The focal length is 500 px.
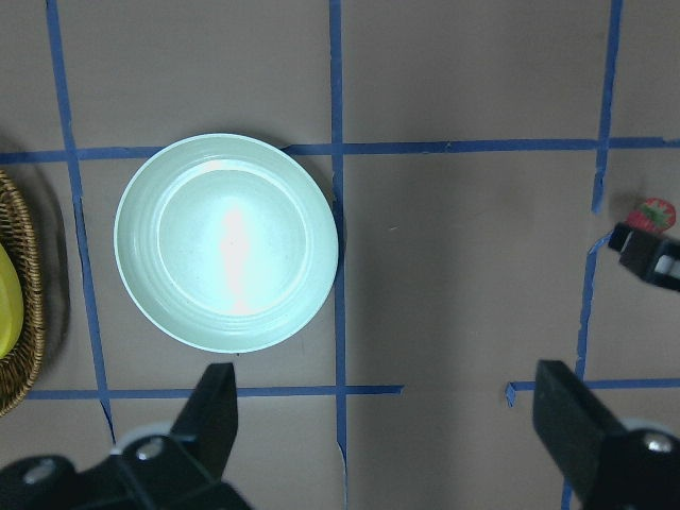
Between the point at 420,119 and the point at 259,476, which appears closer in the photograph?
the point at 420,119

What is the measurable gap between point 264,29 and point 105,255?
25.1cm

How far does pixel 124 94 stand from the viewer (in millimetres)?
431

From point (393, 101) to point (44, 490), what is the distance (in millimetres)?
401

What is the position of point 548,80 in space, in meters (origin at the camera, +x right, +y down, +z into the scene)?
(0.175, -0.151, 0.433)

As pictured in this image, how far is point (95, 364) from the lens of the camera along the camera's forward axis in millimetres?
490

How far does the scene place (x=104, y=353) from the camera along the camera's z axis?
1.598 ft

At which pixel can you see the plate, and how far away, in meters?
[227,240], 0.457 meters

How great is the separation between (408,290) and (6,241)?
1.222 feet

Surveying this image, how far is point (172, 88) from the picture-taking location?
0.431 meters

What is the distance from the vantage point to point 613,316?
48.5 centimetres

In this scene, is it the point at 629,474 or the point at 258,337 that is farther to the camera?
the point at 258,337

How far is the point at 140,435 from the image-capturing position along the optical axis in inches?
19.97

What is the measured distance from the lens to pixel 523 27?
423 mm

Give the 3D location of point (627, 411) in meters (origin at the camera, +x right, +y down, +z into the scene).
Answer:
(0.286, 0.163, 0.509)

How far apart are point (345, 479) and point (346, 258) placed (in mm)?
240

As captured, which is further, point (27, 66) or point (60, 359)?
point (60, 359)

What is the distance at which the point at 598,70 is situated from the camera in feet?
1.417
